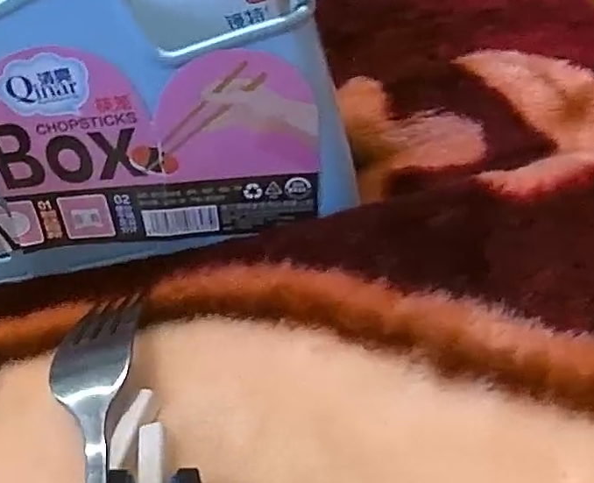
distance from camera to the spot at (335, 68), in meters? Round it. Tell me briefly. In camera coordinates, the spot at (335, 68) has a depth of 0.27 meters.
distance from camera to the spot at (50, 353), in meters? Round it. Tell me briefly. In camera coordinates, the spot at (50, 353) has a depth of 0.16 meters.
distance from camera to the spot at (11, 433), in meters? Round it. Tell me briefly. In camera coordinates, the spot at (11, 433) has a depth of 0.14 meters.
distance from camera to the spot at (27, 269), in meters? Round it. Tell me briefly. In camera coordinates, the spot at (27, 269) has a depth of 0.20 meters.
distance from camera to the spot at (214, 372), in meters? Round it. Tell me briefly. In camera coordinates, the spot at (214, 372) has a depth of 0.14 meters.
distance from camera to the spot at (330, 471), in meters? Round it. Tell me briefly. In camera coordinates, the spot at (330, 471) has a depth of 0.12 meters.
